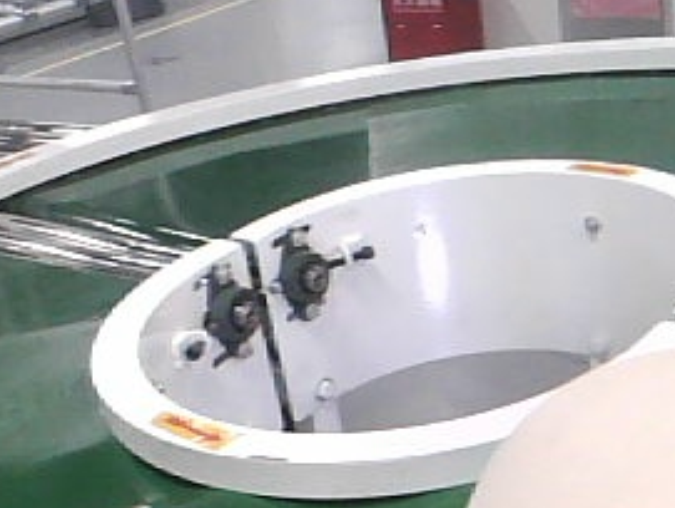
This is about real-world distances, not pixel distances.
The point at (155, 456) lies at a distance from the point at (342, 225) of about 48.4 cm.
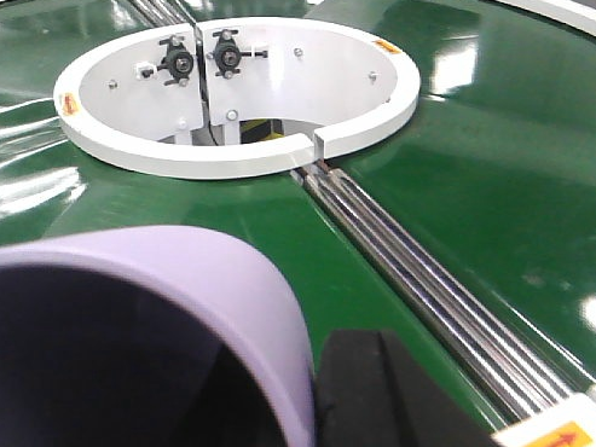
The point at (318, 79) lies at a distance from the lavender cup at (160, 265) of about 126.7 cm.
